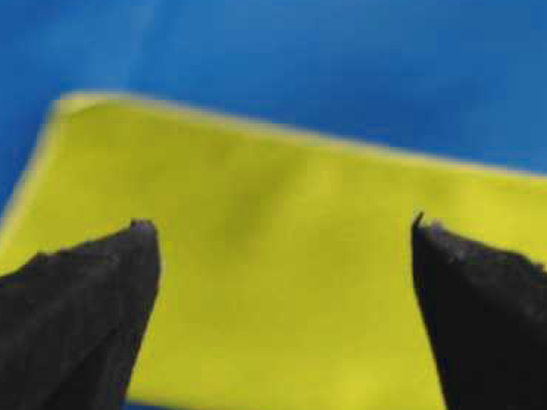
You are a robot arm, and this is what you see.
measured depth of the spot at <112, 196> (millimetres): 427
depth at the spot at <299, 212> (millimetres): 416
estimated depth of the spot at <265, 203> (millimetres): 420
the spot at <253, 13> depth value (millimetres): 533
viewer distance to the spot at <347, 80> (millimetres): 495
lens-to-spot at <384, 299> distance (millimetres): 384
